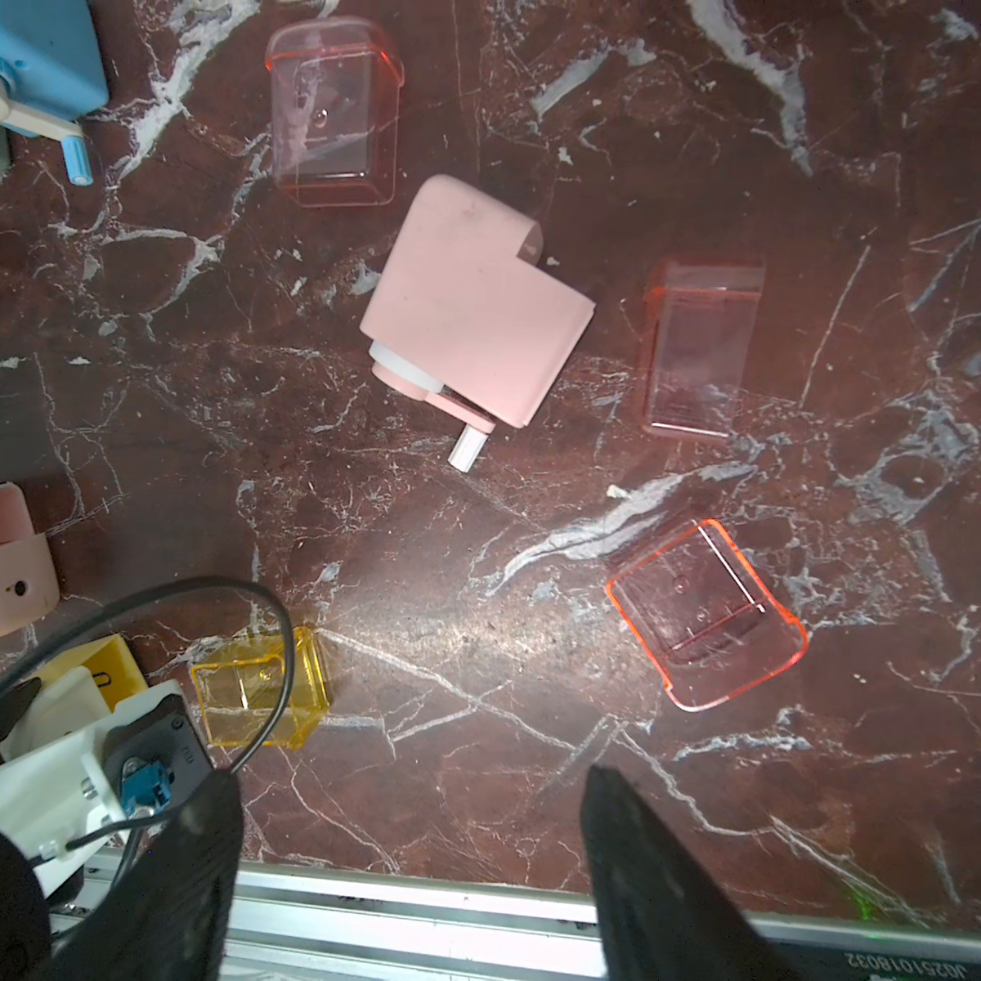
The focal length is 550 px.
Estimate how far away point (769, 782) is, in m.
0.255
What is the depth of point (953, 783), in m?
0.235
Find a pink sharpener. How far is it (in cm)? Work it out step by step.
Position in the image: (474, 324)
Edge pixels: (420, 400), (526, 217)
Apparent size = √((526 − 420)² + (400 − 217)²) = 211 px
Physical size ≈ 7.8 cm
Depth = focal length × physical size ÷ apparent size = 550 × 7.8 ÷ 211 = 20.3 cm
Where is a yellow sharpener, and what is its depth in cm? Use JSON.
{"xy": [235, 676], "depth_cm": 32.4}
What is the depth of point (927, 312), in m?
0.213
